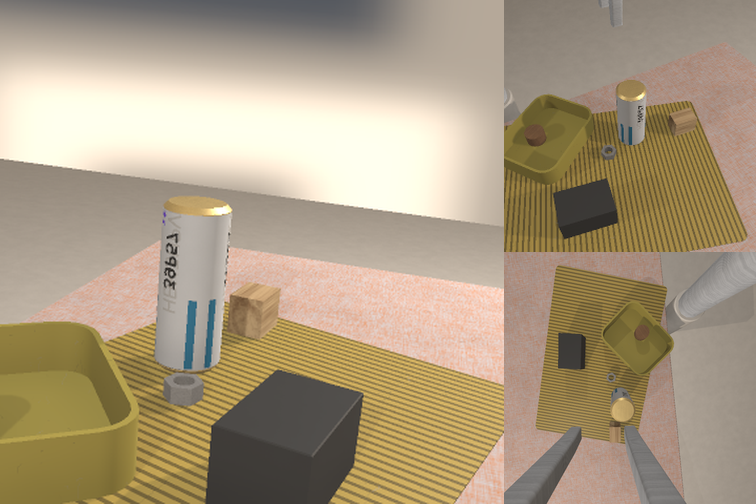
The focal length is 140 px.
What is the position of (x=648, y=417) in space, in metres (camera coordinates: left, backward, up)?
(-0.053, -0.433, -0.123)

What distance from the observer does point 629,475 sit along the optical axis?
1.461 feet

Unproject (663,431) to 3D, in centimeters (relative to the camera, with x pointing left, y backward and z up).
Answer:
(-9.9, -44.4, -16.9)

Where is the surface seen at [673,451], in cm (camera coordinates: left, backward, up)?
(-13.6, -45.6, -23.6)

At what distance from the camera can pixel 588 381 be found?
39.8 centimetres

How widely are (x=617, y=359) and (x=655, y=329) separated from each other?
0.448 feet

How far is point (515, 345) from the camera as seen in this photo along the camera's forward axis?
0.362m

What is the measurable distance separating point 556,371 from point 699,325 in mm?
1150

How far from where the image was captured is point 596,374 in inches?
15.69

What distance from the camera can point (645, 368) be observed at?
41.2 centimetres

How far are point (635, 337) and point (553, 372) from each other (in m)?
0.262

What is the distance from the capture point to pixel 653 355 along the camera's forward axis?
411 millimetres

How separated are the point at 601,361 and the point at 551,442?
29.8cm

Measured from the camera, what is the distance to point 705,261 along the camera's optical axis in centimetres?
110.5

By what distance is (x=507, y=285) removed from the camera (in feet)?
1.128

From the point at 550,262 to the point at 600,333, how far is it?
0.234 m

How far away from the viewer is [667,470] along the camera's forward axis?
45.9cm
